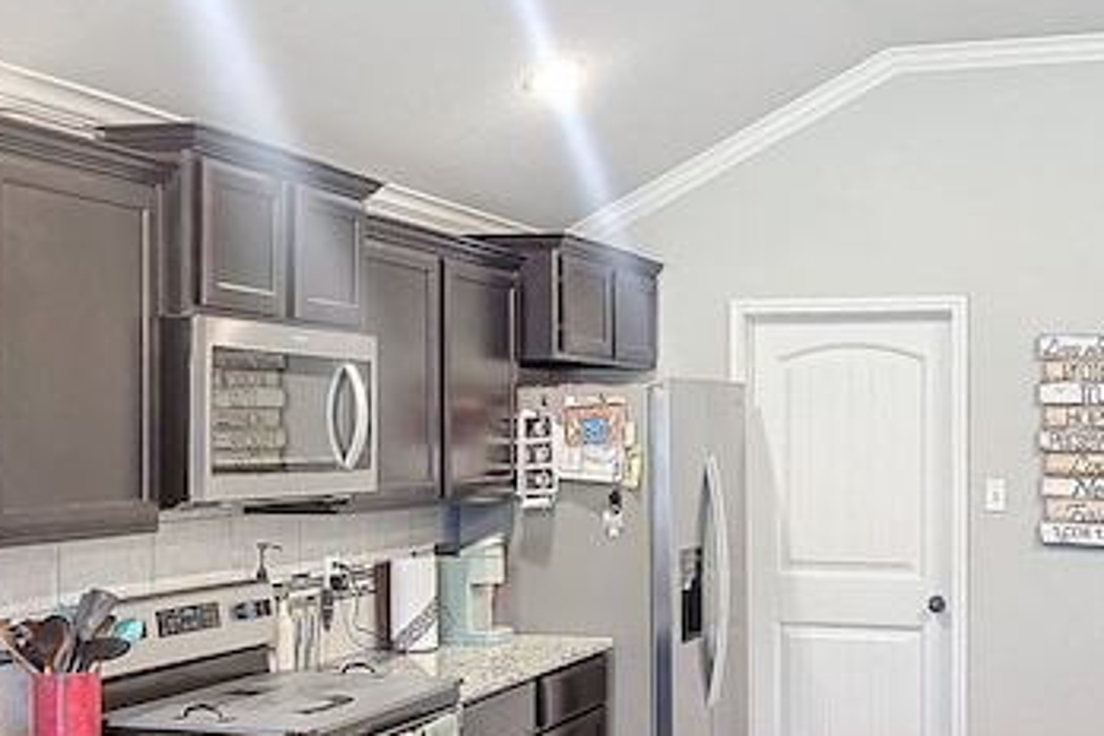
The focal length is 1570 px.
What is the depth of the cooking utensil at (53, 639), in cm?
319.5
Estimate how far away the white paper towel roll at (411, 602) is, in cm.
468.4
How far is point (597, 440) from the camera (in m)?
4.918
